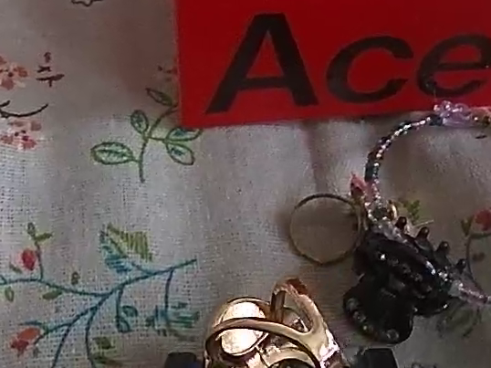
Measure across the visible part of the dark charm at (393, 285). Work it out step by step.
True span ~ 2.0 cm
Edges: (357, 282), (451, 290)
Apparent span = sqrt((451 - 357)**2 + (290 - 282)**2) = 94 px
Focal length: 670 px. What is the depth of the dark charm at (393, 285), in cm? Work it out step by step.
Depth = focal length * true span / apparent span = 670 * 2.0 / 94 = 14.3 cm
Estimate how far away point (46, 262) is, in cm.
13.8
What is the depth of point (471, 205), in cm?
15.7
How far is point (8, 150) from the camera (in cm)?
15.2
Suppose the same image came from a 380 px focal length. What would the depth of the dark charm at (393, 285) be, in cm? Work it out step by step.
Depth = focal length * true span / apparent span = 380 * 2.0 / 94 = 8.1 cm
